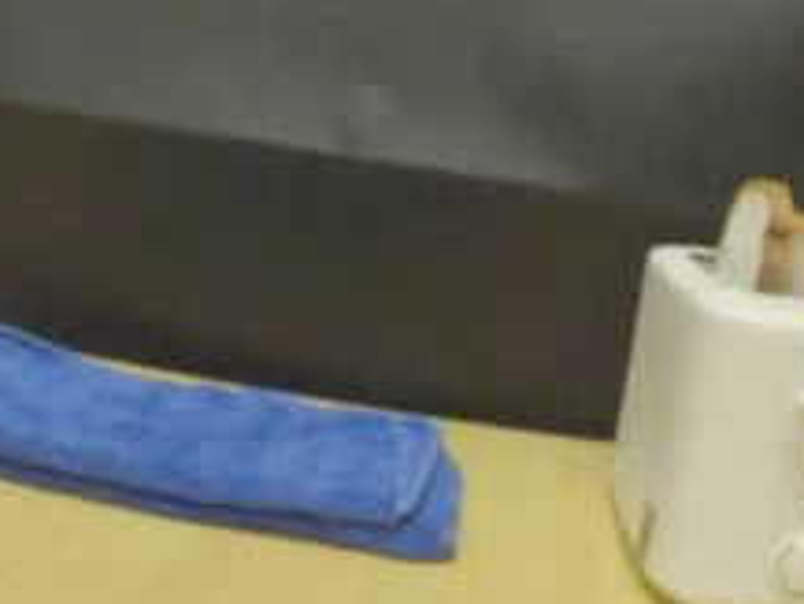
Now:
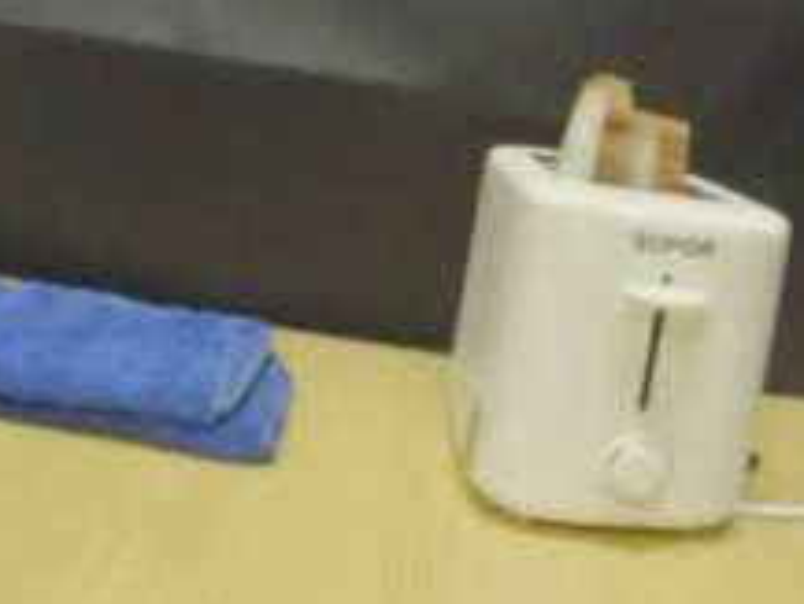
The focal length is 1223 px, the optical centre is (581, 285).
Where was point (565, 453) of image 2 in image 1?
[739, 551]
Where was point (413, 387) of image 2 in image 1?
[577, 476]
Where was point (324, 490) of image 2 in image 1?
[501, 585]
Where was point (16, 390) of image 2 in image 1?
[201, 492]
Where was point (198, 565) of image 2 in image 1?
out of view
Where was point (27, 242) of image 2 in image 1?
[192, 334]
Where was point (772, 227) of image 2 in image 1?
out of view
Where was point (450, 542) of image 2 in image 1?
out of view
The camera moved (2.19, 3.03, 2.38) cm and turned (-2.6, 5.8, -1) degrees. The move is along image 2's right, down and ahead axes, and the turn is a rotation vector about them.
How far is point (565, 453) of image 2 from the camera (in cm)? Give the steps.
Match in image 1: (739, 551)
Lens distortion: too large to triangulate
Depth ~ 54.2 cm
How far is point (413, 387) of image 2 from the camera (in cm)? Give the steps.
Match in image 1: (577, 476)
Lens distortion: too large to triangulate
Depth ~ 71.8 cm
